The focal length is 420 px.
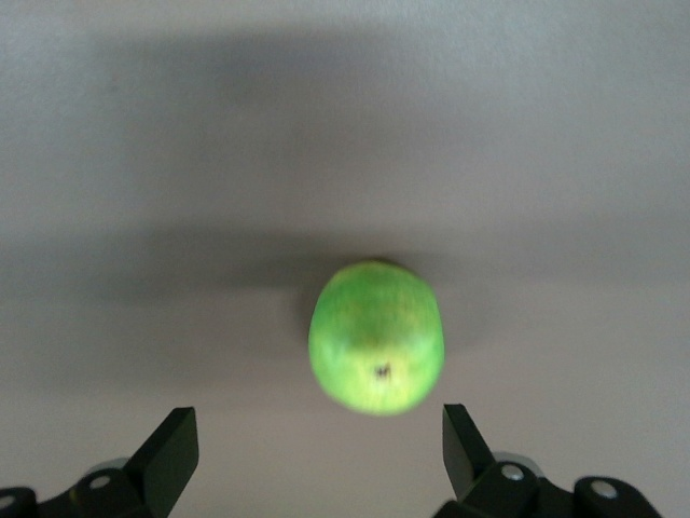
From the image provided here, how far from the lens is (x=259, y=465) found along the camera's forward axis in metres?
0.35

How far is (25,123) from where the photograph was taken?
226 mm

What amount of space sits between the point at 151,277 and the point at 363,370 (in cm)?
15.3

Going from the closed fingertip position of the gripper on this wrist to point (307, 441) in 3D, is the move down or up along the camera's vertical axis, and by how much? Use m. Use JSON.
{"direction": "down", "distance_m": 0.087}

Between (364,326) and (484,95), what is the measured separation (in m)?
0.13

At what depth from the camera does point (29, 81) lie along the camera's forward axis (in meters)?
0.22

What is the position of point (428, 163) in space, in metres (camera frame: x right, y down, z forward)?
(0.044, -0.053, 0.228)

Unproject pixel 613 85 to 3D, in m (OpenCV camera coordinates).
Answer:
(0.133, -0.087, 0.206)

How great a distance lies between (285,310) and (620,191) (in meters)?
0.21

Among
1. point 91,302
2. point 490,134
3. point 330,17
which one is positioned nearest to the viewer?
point 330,17

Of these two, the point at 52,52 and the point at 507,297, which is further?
the point at 507,297

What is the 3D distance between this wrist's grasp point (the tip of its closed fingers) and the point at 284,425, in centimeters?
18.4

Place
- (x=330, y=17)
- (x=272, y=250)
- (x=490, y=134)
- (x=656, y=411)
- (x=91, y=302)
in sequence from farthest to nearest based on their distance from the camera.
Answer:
(x=656, y=411) → (x=91, y=302) → (x=272, y=250) → (x=490, y=134) → (x=330, y=17)

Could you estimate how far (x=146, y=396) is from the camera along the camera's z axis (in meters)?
0.32

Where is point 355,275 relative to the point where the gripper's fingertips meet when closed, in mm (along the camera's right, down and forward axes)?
(15, -51, 74)

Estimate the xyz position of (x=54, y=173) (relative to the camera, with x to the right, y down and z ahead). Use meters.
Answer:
(-0.169, -0.051, 0.239)

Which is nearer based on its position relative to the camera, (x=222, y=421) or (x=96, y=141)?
(x=96, y=141)

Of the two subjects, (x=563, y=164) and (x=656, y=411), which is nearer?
(x=563, y=164)

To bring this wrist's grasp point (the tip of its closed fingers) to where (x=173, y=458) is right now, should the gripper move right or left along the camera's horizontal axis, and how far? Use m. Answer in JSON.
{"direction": "left", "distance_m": 0.043}

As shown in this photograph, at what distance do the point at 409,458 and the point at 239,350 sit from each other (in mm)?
168

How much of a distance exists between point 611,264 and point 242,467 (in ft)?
1.06

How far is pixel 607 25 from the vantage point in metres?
0.19

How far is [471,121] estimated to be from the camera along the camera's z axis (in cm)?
21.7

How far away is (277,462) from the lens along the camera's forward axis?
1.148ft

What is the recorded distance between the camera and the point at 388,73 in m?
0.21

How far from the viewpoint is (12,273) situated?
0.892ft

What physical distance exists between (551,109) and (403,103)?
0.249 feet
